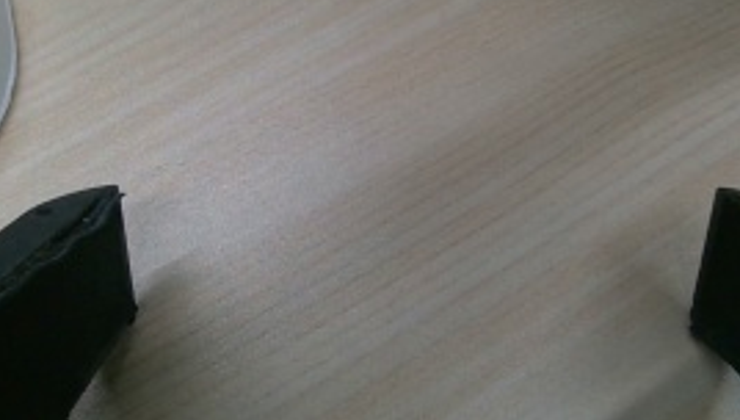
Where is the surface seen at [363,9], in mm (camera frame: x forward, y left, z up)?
(129, 2, 44)

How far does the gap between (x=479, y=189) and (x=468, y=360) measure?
3.2cm

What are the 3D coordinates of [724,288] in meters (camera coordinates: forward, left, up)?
(0.081, -0.047, -0.010)

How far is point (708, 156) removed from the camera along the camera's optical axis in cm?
11.6

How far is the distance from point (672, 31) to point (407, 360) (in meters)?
0.091

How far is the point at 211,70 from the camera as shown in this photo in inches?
4.80

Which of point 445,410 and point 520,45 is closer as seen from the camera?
point 445,410

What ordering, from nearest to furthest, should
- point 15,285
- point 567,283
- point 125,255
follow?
point 15,285, point 125,255, point 567,283

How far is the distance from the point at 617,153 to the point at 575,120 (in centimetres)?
1.0

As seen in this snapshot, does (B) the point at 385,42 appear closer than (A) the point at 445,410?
No

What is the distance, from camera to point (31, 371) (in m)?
0.066

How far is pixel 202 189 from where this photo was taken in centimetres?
11.2

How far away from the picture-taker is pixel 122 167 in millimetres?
113

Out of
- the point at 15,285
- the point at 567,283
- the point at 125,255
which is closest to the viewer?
the point at 15,285

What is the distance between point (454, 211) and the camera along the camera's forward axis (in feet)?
0.364

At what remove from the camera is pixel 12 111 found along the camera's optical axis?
11.7 cm

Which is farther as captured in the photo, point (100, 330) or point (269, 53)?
point (269, 53)

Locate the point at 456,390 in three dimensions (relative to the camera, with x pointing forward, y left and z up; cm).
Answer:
(9.9, -1.4, -2.9)

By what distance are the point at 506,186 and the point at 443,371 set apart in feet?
0.119

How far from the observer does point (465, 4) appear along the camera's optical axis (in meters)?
0.130

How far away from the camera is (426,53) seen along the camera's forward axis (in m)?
0.125

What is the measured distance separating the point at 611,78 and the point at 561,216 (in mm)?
34

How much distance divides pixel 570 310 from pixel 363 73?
2.39 inches
